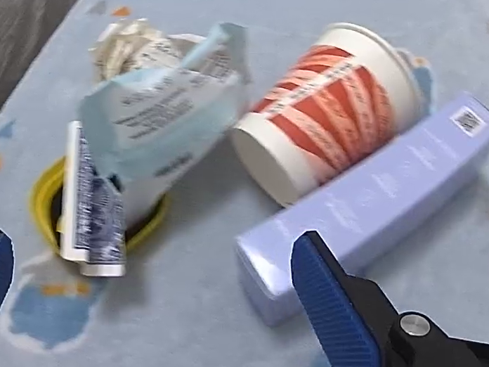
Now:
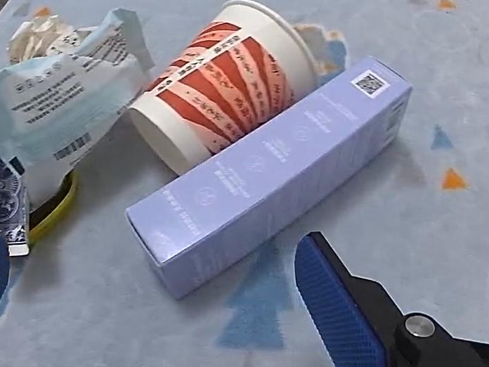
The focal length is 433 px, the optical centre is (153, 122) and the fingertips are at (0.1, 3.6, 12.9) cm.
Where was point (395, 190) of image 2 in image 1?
[478, 226]
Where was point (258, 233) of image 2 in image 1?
[356, 264]
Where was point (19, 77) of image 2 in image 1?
[126, 90]
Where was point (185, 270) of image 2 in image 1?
[290, 300]
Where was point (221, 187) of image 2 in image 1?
[332, 219]
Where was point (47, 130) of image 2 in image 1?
[150, 147]
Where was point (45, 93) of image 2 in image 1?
[153, 108]
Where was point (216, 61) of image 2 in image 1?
[329, 88]
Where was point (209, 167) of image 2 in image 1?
[321, 198]
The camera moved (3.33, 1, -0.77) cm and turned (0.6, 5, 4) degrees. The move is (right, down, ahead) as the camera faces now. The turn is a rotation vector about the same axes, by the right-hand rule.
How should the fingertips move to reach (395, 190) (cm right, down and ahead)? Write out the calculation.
In image 1: (478, 226)
Lens distortion: too large to triangulate
Depth: about 20.0 cm
Right of the camera: about 12.7 cm
Down from the camera: about 3.6 cm
From the fingertips = (right, down, depth) - fingertips = (12.7, 3.6, 20.0) - (0.1, 3.6, 12.9) = (12.6, 0.0, 7.1) cm
Between the fingers? no
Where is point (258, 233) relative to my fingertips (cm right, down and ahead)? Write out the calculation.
In image 1: (356, 264)
Lens distortion: too large to triangulate
Depth: about 18.5 cm
Right of the camera: about 4.7 cm
Down from the camera: about 5.0 cm
From the fingertips = (right, down, depth) - fingertips = (4.7, 5.0, 18.5) - (0.1, 3.6, 12.9) = (4.6, 1.4, 5.6) cm
Between the fingers? no
